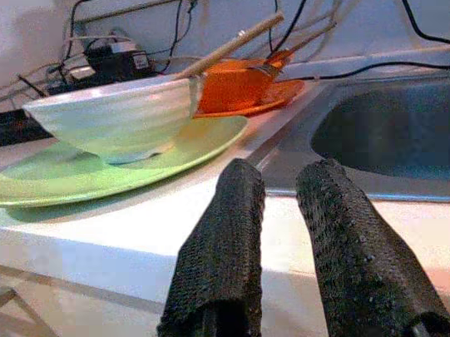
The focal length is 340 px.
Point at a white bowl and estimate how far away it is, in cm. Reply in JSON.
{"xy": [124, 122], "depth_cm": 25.9}
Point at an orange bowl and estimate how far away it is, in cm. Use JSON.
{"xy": [233, 87], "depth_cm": 41.9}
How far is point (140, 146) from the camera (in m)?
0.287
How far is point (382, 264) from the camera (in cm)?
6.1
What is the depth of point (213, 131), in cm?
34.4
